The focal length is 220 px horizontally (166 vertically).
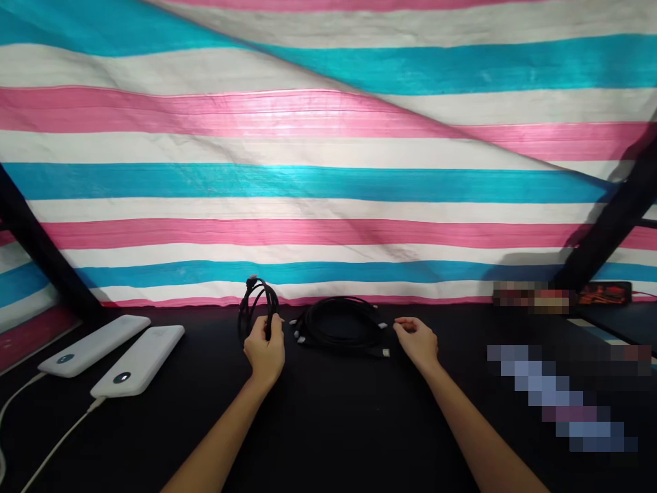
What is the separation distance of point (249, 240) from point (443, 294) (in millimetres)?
495

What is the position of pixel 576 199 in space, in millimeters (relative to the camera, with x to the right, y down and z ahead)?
(474, -120, 439)

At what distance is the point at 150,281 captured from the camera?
49.0 centimetres

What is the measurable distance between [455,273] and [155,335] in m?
0.669

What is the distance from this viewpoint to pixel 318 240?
18.01 inches

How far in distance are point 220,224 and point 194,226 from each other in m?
0.055

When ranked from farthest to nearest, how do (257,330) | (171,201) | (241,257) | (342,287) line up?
(342,287), (241,257), (171,201), (257,330)

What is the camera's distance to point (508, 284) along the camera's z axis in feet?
1.902

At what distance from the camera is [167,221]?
41.2 cm

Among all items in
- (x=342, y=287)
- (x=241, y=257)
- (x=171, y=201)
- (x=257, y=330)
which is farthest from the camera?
(x=342, y=287)

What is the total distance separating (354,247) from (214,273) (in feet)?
1.095

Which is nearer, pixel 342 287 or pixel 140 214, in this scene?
pixel 140 214

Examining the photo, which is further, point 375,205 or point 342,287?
point 342,287

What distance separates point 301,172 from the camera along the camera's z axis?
394 mm

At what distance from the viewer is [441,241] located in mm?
473

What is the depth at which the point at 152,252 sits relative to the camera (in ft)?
1.467

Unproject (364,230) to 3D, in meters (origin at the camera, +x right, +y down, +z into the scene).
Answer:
(0.074, -0.044, 0.456)

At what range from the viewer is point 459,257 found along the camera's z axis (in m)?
0.506

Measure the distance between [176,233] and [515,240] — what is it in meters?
0.712

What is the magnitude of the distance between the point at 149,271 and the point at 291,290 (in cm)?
32.7

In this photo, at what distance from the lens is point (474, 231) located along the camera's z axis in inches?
18.14

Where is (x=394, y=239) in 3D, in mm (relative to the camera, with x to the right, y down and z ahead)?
(139, -21, 470)
